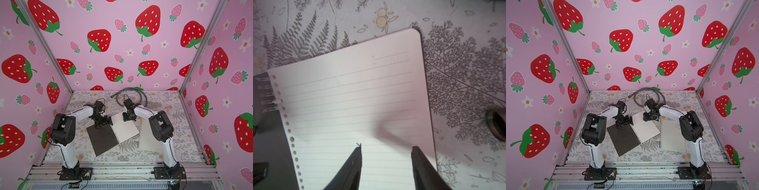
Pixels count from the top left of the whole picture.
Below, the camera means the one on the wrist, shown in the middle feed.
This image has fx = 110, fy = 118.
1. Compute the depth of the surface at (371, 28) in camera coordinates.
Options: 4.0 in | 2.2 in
4.0 in
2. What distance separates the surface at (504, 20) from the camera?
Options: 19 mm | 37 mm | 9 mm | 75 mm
75 mm
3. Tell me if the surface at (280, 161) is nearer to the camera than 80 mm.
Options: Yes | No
No
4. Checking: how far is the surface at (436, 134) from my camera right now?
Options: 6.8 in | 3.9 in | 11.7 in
3.9 in
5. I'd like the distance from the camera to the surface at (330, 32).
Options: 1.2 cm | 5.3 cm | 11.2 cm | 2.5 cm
11.2 cm
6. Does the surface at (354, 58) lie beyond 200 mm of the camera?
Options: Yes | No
No
